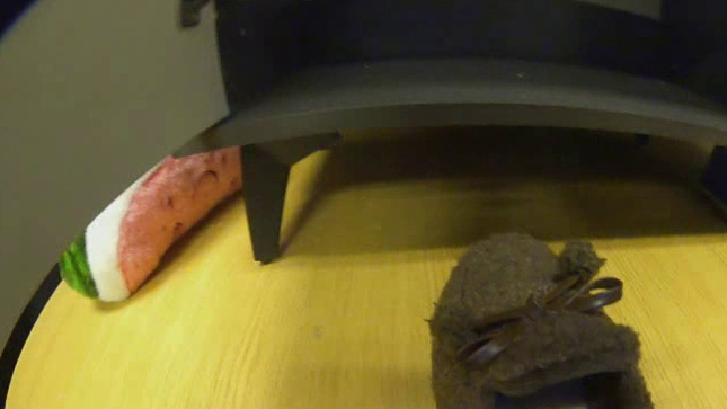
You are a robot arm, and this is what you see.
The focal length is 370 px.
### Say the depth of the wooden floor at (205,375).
roughly 198 mm

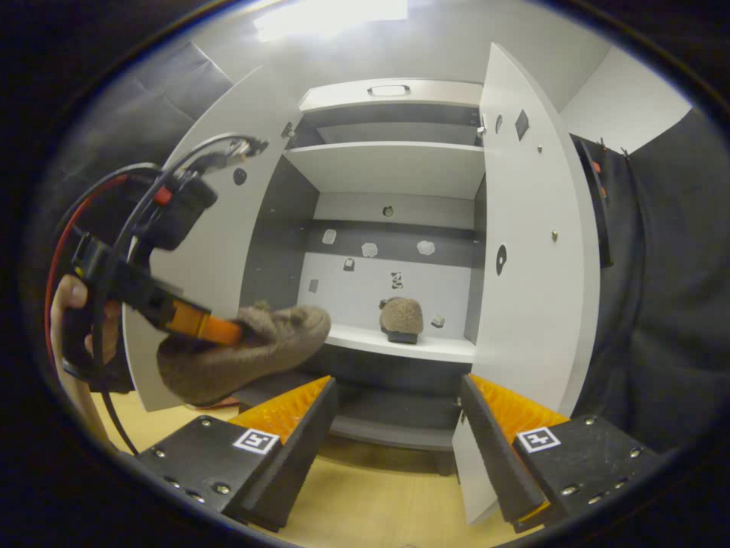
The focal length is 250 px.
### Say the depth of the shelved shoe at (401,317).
roughly 414 mm

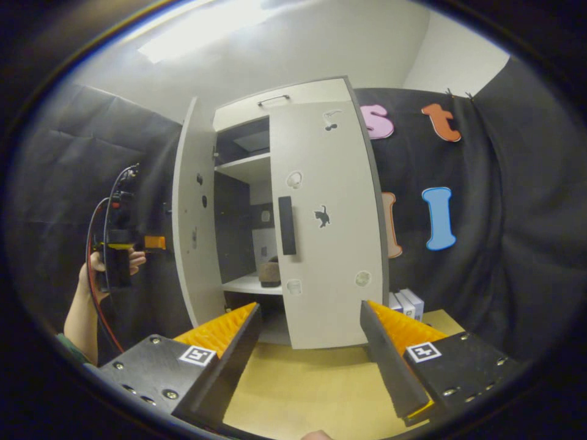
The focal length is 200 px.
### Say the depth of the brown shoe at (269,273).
roughly 575 mm

